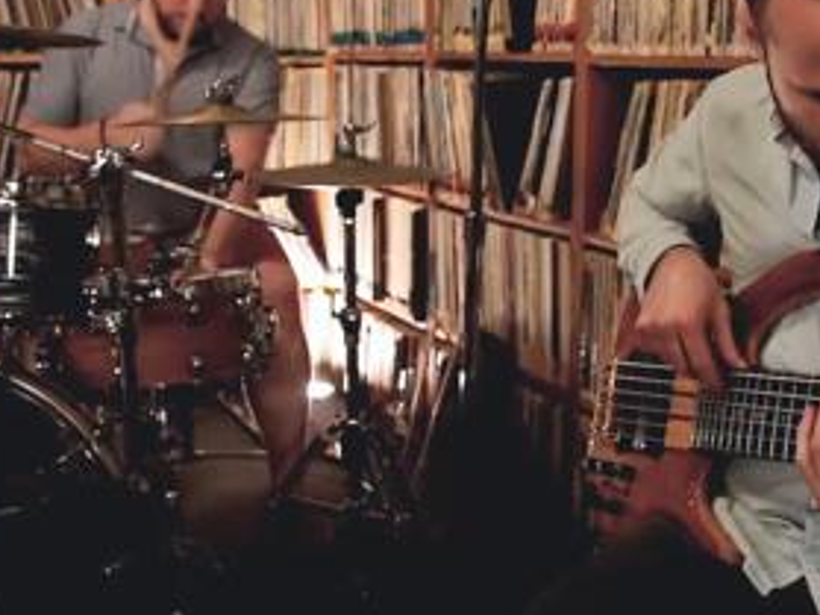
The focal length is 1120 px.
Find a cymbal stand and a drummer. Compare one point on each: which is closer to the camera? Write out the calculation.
Cymbal stand: pixel (357, 404), depth ~ 184.6 cm
Drummer: pixel (180, 80), depth ~ 223.3 cm
Depths: 184.6 < 223.3
Closer to the camera: cymbal stand
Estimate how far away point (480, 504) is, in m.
2.102
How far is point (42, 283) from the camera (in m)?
1.493
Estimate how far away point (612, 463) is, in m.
1.150
